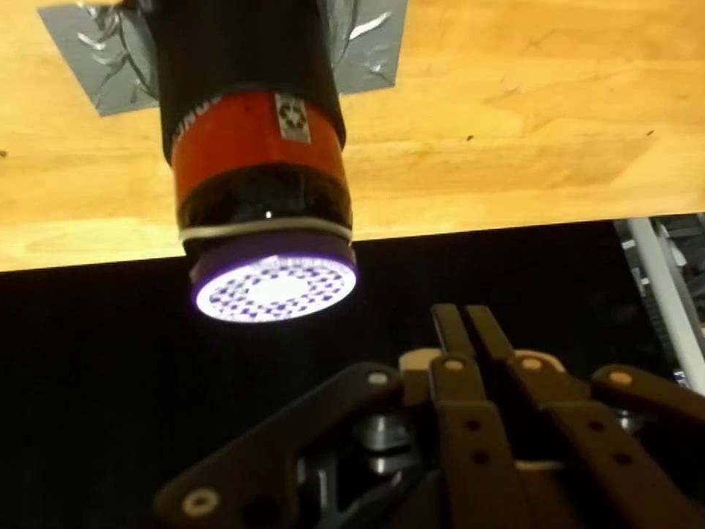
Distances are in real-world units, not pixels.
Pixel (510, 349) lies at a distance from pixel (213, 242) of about 110 millimetres.
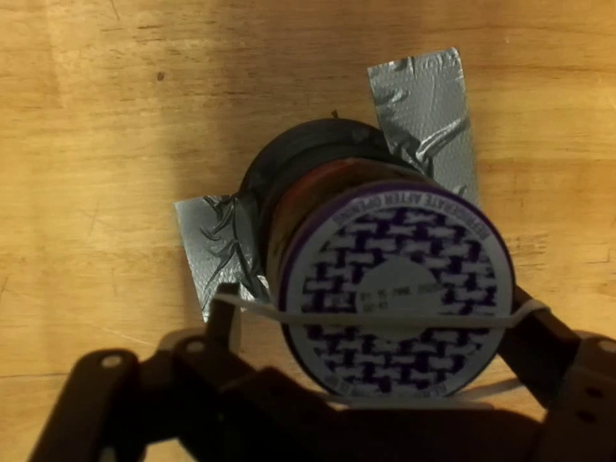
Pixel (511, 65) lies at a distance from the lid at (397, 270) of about 181 millimetres.
